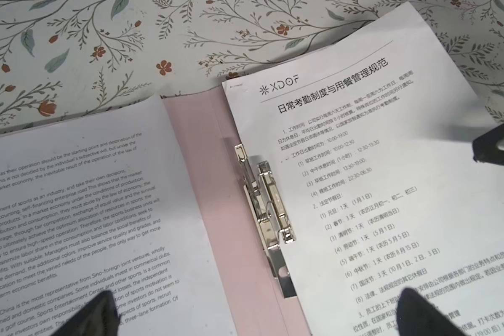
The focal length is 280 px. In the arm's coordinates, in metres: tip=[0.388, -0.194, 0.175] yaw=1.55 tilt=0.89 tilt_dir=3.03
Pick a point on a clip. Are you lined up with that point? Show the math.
Clip: at (264, 206)
Where the gripper would land if lowered vertically: (232, 290)
Gap right in the image ≈ 0.027 m
Gap up in the image ≈ 0.066 m
Image right, in the arm's axes = (cos(yaw), sin(yaw)) = (cos(1.55), sin(1.55)) = (0.021, 1.000)
Image up, in the arm's axes = (-sin(yaw), cos(yaw)) = (-1.000, 0.021)
Move = gap right * image right + gap up * image up = 0.027 * (0.021, 1.000) + 0.066 * (-1.000, 0.021) = (-0.065, 0.028) m
Target = tip + move = (0.388, -0.194) + (-0.065, 0.028) = (0.323, -0.166) m
Length of the move = sqrt((-0.065)^2 + 0.028^2) = 0.071 m
Lined up (within 0.02 m)? 0.071 >= 0.02, so no
